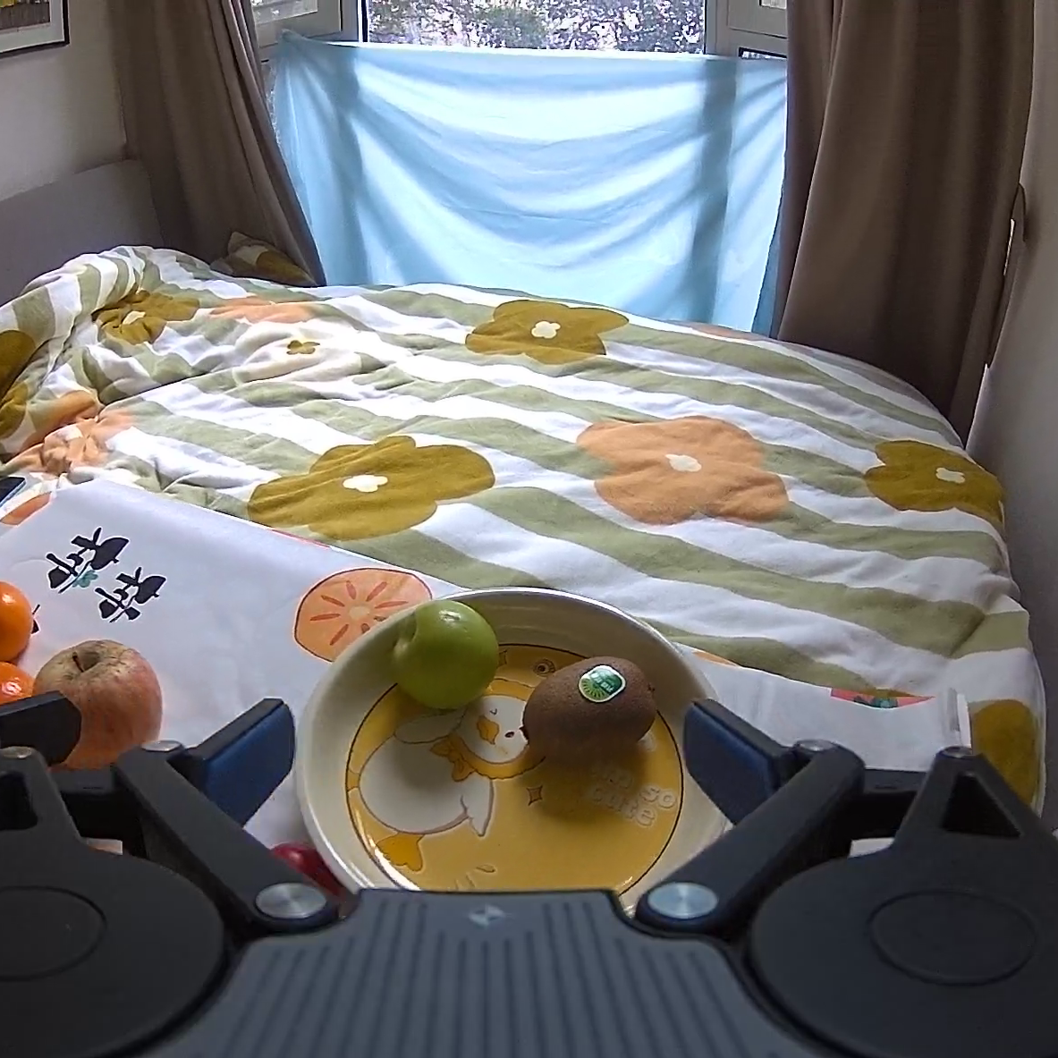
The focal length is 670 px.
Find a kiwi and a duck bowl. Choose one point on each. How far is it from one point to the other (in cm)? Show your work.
Kiwi: at (589, 712), depth ≈ 29.4 cm
Duck bowl: at (333, 716), depth ≈ 31.3 cm
Offset across the image ≈ 12.2 cm
Depth offset = 31.3 − 29.4 = 1.9 cm
Total distance = √(offset across the image² + depth offset²) = √(12.2² + 1.9²) = 12.3 cm
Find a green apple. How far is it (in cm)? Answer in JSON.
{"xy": [446, 654], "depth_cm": 31.5}
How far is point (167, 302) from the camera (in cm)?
129.1
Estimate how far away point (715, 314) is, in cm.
145.8
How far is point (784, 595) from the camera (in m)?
0.662
